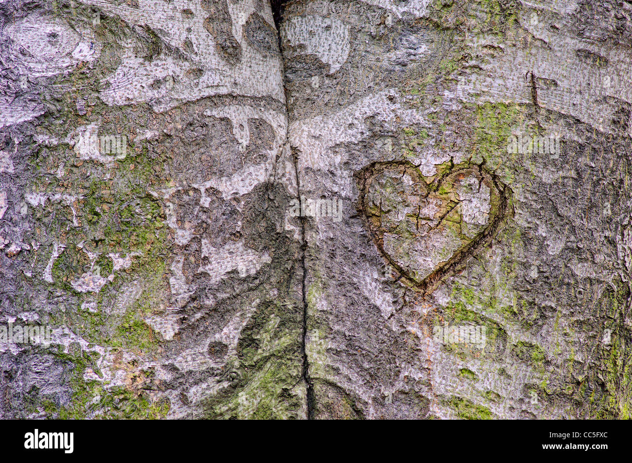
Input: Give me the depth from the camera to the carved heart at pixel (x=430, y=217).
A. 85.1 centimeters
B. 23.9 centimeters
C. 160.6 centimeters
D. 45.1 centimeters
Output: D
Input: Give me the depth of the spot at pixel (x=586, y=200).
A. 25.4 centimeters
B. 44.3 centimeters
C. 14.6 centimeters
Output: B
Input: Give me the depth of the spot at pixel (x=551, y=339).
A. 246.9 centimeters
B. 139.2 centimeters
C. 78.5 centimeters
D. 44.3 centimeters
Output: D
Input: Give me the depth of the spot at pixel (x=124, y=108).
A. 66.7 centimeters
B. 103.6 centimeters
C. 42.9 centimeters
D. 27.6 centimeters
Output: C
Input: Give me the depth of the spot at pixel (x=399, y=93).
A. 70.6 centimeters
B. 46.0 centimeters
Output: B
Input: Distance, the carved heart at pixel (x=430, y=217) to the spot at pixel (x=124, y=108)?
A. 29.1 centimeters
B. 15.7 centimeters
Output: A
